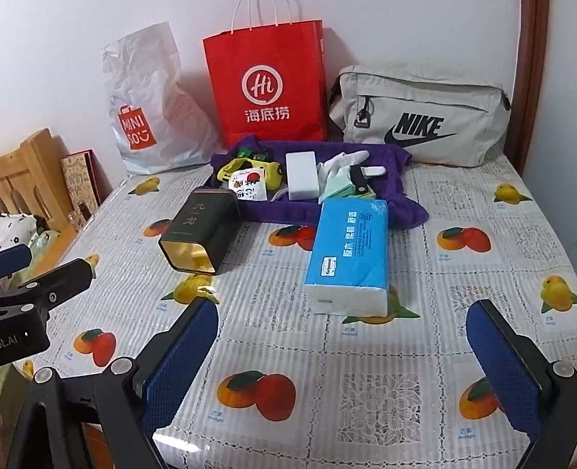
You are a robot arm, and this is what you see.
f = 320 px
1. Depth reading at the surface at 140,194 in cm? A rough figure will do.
64
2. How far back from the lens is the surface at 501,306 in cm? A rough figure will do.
31
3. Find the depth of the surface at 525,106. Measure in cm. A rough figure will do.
56
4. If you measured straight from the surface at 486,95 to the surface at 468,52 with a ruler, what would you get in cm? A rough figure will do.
17
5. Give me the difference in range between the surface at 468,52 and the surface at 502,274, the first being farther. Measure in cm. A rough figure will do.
21
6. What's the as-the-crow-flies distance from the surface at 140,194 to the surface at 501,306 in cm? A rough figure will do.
69
